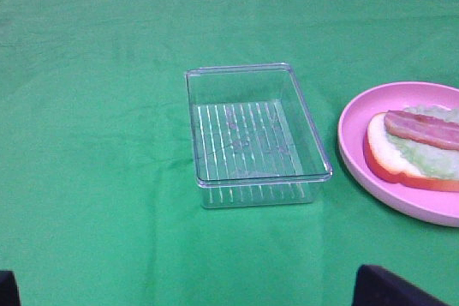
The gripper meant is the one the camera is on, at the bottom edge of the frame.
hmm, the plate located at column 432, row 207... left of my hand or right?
Right.
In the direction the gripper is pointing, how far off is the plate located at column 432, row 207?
29.7 centimeters.
